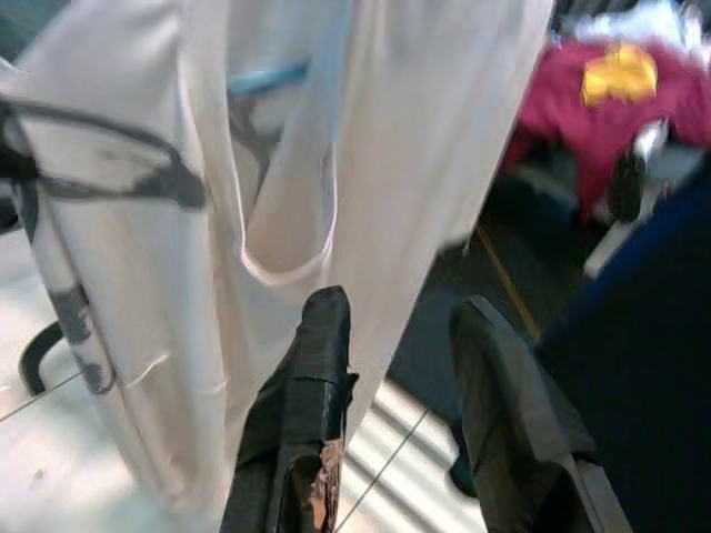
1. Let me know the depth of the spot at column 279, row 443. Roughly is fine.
0.06 metres
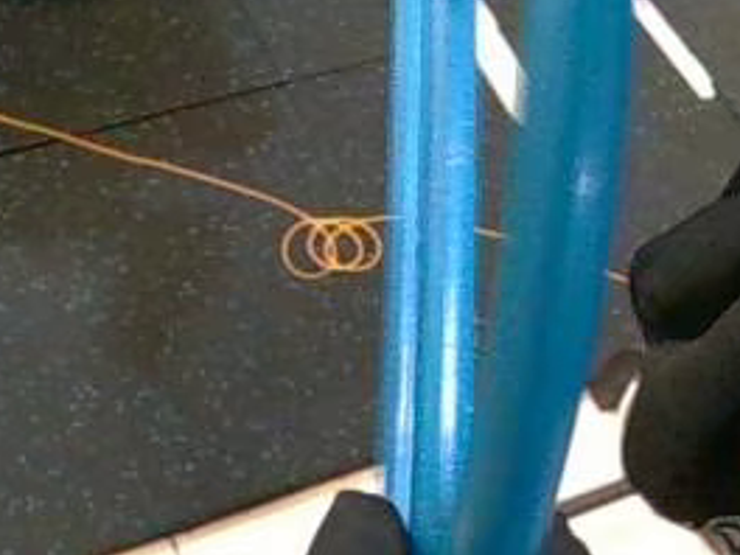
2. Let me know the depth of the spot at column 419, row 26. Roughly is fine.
0.12 metres
